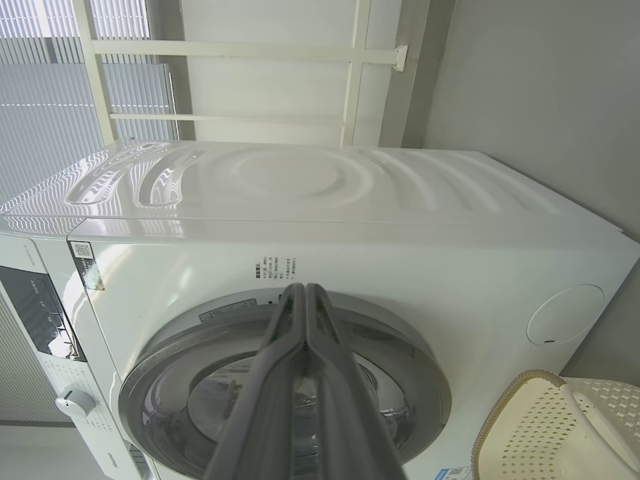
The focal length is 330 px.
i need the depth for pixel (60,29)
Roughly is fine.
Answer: approx. 0.96m
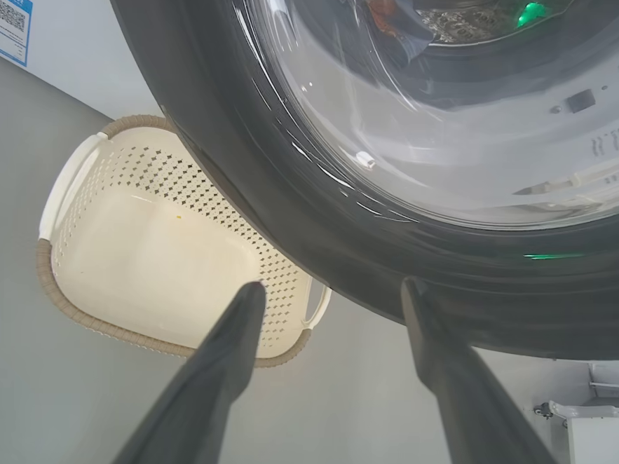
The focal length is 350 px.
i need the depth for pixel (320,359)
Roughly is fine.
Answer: approx. 0.59m
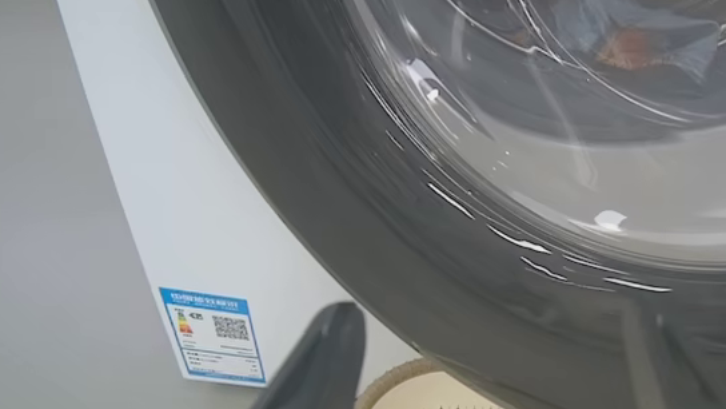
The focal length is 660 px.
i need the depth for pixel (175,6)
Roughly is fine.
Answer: approx. 0.33m
